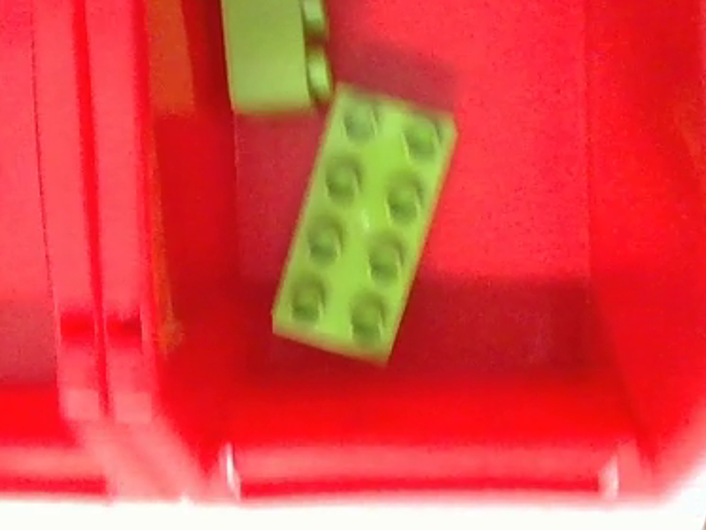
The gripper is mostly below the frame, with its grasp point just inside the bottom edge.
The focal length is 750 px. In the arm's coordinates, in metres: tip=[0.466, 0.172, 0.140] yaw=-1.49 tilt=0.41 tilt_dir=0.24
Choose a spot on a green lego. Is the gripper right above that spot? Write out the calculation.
Green lego: at (385, 148)
Spot straight below the gripper: (365, 352)
Gap right in the image ≈ 0.004 m
Gap up in the image ≈ 0.052 m
Image right, in the arm's axes = (cos(yaw), sin(yaw)) = (cos(-1.49), sin(-1.49)) = (0.081, -0.997)
Image up, in the arm's axes = (-sin(yaw), cos(yaw)) = (0.997, 0.081)
Move = gap right × image right + gap up × image up = 0.004 × (0.081, -0.997) + 0.052 × (0.997, 0.081) = (0.052, 0.000) m
Goal = tip + move = (0.466, 0.172) + (0.052, 0.000) = (0.518, 0.172) m
Length of the move = √(0.052² + 0.000²) = 0.052 m
Lined up (within 0.02 m)? 0.052 ≥ 0.02, so no
